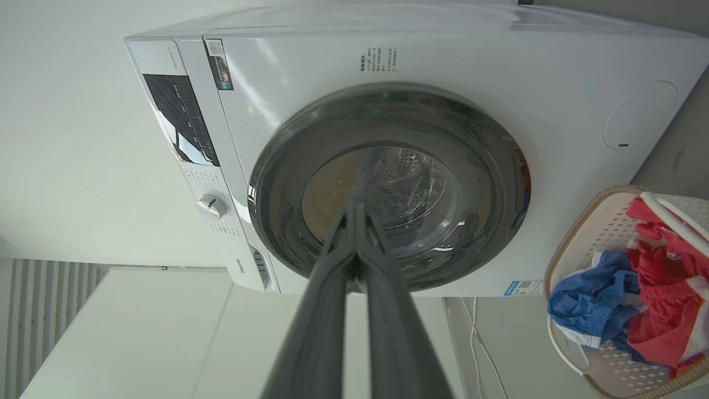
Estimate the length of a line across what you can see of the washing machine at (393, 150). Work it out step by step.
True span ≈ 82.1 cm
Endpoints: (172, 150), (650, 150)
Apparent span = 650 - 172 = 478 px
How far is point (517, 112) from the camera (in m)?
0.398
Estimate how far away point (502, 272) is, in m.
0.642
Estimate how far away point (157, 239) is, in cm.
151.2
